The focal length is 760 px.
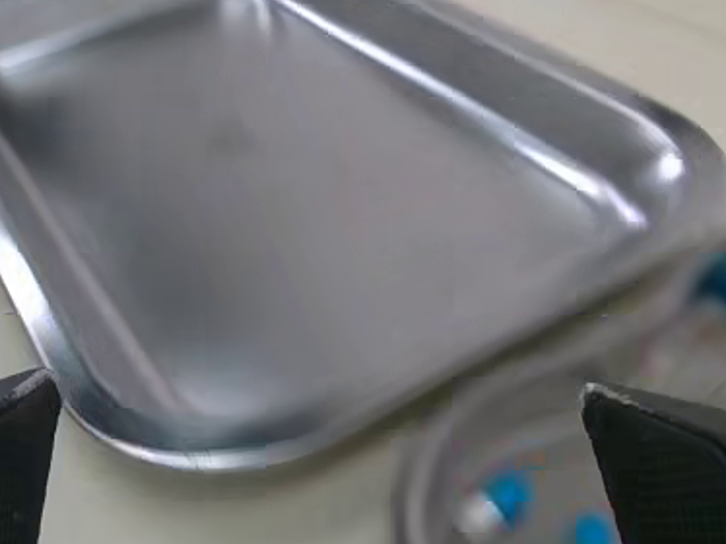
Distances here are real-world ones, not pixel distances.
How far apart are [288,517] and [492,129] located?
0.621 ft

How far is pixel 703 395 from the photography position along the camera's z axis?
0.20 meters

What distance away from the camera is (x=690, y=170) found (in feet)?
0.84

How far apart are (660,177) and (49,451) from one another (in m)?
0.23

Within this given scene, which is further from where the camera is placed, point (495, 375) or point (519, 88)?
point (519, 88)

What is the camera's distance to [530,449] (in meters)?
0.18

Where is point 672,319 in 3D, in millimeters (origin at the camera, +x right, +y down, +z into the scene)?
(86, 14, 224)

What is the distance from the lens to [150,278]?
0.26 m

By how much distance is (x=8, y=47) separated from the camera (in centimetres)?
38.8

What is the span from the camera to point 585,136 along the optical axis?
0.977ft

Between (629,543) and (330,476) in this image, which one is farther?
(330,476)

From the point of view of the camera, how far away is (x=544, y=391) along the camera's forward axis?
20.2 centimetres

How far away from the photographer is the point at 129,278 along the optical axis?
25.6 centimetres

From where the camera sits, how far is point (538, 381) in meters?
0.20

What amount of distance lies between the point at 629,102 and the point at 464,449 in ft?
0.53

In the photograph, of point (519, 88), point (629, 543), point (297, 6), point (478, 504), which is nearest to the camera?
point (629, 543)

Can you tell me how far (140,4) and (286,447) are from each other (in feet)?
1.10

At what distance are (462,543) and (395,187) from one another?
152mm

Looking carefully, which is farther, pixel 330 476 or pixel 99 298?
pixel 99 298

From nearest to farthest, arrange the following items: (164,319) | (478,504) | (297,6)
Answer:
(478,504) < (164,319) < (297,6)

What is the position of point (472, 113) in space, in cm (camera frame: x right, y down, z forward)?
(4.3, -6.4, 32.4)

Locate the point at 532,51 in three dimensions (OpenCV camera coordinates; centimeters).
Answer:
(6.5, -8.6, 31.8)

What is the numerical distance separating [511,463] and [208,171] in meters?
0.18
